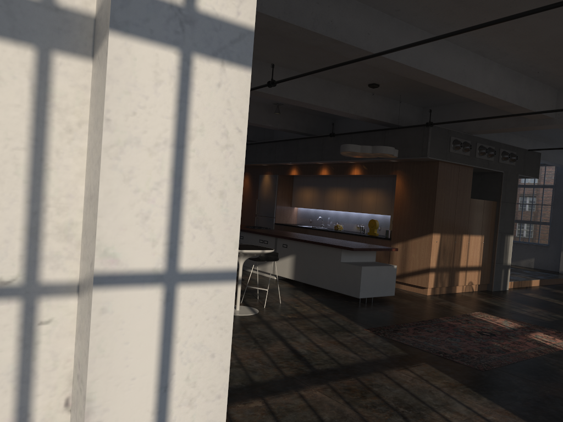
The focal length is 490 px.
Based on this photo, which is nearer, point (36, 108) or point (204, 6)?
point (36, 108)

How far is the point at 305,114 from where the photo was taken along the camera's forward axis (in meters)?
12.4

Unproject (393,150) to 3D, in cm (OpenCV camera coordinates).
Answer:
(165, -128, 876)

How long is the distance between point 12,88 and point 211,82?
1.59ft

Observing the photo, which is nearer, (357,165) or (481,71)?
(481,71)

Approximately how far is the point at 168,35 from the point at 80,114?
31 centimetres

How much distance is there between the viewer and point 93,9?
1270 millimetres

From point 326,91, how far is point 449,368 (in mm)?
5635

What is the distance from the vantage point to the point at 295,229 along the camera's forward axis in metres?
13.3

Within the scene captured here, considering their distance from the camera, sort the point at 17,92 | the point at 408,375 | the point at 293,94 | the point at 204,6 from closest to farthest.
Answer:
the point at 17,92 → the point at 204,6 → the point at 408,375 → the point at 293,94

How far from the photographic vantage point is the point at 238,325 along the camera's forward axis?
6.36 meters

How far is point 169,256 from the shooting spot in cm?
131

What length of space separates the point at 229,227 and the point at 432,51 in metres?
5.75

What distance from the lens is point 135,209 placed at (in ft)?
4.07

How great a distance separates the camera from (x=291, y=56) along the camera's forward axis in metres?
7.73

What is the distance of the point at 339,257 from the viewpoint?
8.76 metres

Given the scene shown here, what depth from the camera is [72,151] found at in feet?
4.16

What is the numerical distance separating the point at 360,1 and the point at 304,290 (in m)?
5.43

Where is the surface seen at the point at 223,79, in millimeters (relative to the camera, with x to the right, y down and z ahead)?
(-221, -398, 1365)

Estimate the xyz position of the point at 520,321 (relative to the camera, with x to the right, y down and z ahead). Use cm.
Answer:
(352, 161, 786)

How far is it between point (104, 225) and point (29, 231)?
0.65 ft

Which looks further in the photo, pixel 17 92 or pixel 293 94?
pixel 293 94

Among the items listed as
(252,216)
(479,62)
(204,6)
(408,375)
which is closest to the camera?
(204,6)
